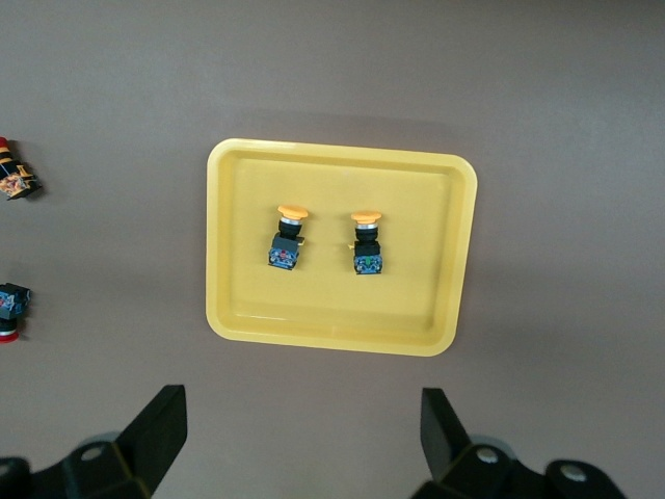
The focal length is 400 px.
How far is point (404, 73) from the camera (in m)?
0.494
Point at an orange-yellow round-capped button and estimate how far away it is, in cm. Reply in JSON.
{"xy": [292, 212], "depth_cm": 50.9}
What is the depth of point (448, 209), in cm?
52.7
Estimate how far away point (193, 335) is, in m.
0.578
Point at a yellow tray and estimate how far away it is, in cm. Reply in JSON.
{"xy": [400, 311], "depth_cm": 55.9}
